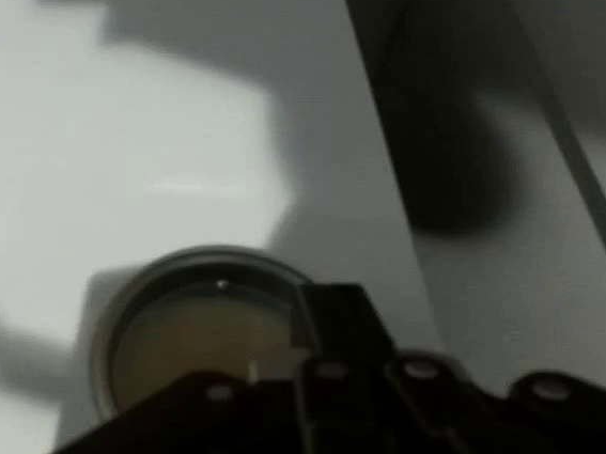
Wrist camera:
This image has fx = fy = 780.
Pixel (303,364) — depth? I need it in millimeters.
About 131 millimeters

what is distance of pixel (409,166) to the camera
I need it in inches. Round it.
About 25 inches

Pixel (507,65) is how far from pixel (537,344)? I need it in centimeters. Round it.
About 16 centimeters

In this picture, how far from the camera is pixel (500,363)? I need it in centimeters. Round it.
About 49 centimeters

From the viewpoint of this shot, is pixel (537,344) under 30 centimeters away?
Nope

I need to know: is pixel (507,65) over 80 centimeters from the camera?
Nope

